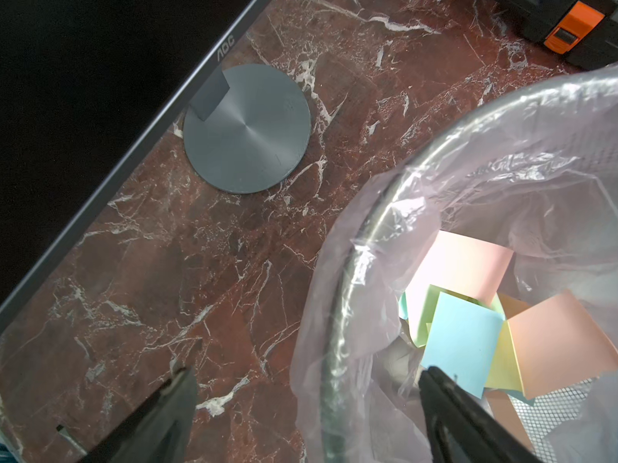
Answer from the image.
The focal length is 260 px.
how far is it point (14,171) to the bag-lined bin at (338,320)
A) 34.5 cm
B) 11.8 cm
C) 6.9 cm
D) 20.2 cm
D) 20.2 cm
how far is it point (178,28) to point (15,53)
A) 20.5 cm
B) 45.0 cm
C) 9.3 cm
C) 9.3 cm
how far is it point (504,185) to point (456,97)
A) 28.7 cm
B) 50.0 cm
A) 28.7 cm
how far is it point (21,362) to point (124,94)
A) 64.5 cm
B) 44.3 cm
B) 44.3 cm
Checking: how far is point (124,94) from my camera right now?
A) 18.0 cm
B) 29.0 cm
A) 18.0 cm
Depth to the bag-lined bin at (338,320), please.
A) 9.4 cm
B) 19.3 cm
A) 9.4 cm
